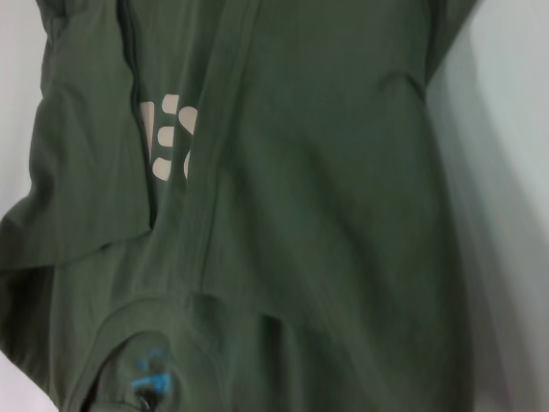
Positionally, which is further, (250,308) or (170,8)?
(170,8)

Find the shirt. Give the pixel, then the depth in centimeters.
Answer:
(310, 209), 25.8 centimeters

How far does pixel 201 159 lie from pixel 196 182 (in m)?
0.013

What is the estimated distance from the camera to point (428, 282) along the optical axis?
0.704 ft

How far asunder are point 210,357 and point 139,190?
127 millimetres

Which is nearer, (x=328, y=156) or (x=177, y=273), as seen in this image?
(x=328, y=156)

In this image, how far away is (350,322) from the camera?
9.26 inches

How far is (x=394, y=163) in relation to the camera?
23.2 centimetres

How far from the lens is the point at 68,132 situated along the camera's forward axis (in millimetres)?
451

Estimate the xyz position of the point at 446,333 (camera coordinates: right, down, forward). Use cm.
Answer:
(6.1, 4.5, 20.8)

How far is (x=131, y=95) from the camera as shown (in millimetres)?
398

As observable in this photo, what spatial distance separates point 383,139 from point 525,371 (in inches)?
3.94

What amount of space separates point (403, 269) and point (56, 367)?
1.026 ft

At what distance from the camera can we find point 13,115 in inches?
22.85

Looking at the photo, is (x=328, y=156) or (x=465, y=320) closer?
(x=465, y=320)

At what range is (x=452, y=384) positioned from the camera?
0.205 metres

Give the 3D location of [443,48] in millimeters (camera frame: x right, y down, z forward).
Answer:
(65, -61, 224)

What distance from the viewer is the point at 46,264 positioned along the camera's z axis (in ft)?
1.499
